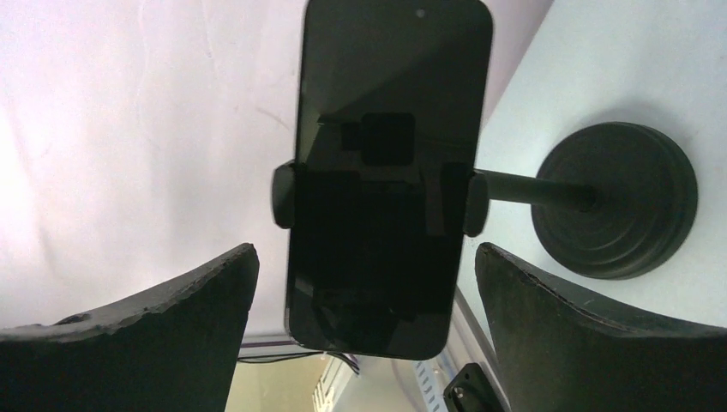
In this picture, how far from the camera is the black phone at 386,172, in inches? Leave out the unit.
5.7
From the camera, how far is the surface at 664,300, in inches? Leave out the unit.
8.9
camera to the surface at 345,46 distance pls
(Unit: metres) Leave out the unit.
0.135
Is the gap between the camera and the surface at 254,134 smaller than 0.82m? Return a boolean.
True
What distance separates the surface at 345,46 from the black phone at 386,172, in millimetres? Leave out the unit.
49
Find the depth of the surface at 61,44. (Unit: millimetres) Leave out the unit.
296
